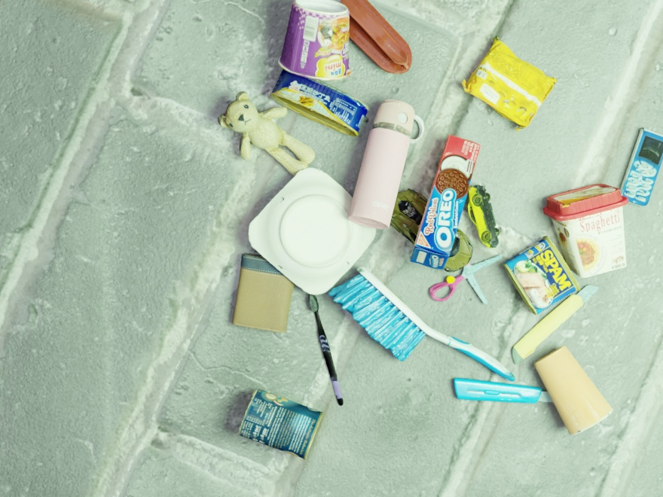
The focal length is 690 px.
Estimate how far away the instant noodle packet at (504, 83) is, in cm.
111.2
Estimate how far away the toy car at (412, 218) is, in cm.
109.3
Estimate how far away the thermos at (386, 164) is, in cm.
107.8
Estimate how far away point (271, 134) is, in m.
1.043
